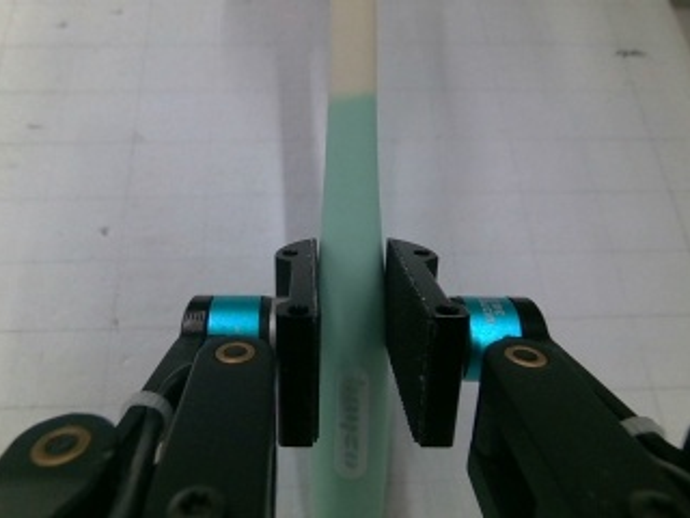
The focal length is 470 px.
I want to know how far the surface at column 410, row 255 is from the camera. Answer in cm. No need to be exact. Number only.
9
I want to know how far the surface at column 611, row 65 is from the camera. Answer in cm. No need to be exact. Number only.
17
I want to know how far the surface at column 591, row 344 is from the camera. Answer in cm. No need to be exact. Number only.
13
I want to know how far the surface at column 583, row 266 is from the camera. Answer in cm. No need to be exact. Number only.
14
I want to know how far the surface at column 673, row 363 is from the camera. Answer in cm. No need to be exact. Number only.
13
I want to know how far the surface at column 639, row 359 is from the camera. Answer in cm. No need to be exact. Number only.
13
